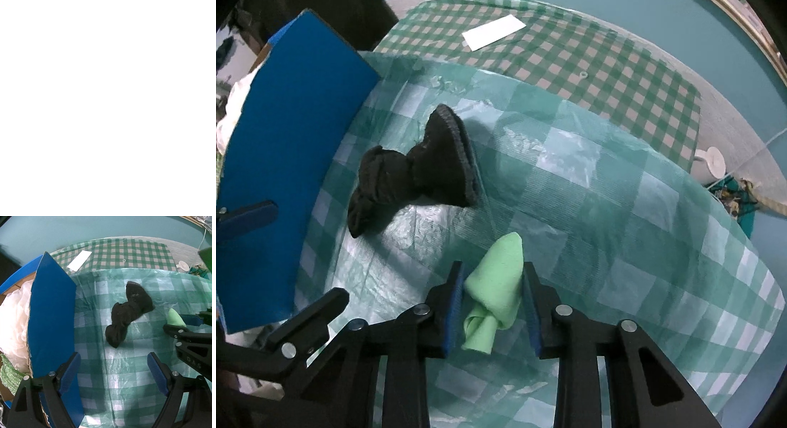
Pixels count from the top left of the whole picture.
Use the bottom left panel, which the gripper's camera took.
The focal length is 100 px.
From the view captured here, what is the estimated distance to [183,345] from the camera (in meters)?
0.08

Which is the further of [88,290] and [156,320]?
[88,290]

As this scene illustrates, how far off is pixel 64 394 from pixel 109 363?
95 mm

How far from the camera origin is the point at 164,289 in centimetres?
16.9

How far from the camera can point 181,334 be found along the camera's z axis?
0.316 feet

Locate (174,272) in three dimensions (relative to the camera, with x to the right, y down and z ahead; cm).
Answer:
(15.6, -11.9, 16.9)

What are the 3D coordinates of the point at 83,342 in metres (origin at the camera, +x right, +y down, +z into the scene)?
(-0.041, 0.038, 0.180)

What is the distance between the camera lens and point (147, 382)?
0.15 m

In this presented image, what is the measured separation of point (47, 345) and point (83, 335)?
0.277 feet

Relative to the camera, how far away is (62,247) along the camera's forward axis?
615mm

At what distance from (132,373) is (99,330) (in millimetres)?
98

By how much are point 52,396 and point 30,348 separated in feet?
0.17

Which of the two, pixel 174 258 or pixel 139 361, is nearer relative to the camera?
pixel 139 361

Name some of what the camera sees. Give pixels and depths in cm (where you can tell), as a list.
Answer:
- blue box (51, 317): 11.8 cm
- white mesh puff (13, 320)
- cloth (174, 317): 12.7 cm
- black sock (127, 313): 13.8 cm

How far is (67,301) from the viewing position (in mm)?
163

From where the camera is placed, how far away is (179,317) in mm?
123

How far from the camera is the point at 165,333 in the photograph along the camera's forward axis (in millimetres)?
158

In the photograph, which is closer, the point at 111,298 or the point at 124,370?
the point at 124,370
